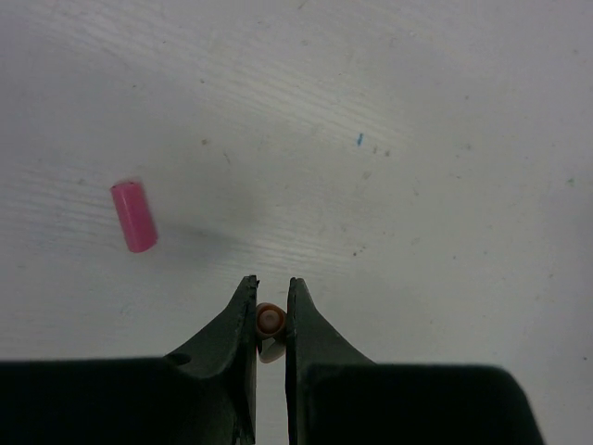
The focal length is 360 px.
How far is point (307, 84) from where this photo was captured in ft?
0.56

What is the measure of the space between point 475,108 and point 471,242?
0.268ft

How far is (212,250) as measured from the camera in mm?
182

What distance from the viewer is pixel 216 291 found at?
0.19 metres

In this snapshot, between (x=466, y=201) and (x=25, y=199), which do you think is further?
(x=466, y=201)

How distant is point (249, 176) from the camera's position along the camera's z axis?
0.577ft

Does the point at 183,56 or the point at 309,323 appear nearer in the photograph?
the point at 309,323

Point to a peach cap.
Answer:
[270,321]

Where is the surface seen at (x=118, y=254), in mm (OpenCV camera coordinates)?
(-87, 14, 169)

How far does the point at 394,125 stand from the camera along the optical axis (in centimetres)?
19.0

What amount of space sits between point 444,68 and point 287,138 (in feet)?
0.30

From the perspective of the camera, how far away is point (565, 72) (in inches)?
8.27

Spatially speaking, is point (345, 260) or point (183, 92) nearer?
point (183, 92)

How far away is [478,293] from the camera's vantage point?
0.803 ft

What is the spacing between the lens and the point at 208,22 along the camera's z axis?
0.15 m

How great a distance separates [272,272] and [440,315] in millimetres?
123

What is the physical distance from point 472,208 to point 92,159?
8.14 inches

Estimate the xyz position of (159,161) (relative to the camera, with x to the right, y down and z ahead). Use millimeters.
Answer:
(-64, -29, 162)
